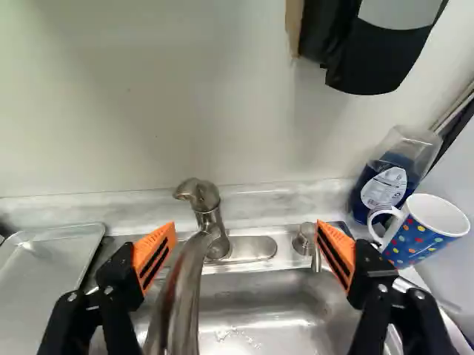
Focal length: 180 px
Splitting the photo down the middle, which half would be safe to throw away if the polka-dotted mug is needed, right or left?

left

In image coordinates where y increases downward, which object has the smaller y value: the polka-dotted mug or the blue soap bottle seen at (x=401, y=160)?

the blue soap bottle

